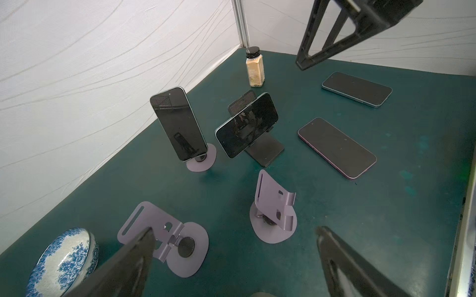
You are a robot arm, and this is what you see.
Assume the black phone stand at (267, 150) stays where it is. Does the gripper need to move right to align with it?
Yes
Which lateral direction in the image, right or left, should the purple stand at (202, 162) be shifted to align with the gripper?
Right
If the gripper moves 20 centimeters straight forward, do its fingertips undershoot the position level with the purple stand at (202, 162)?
Yes
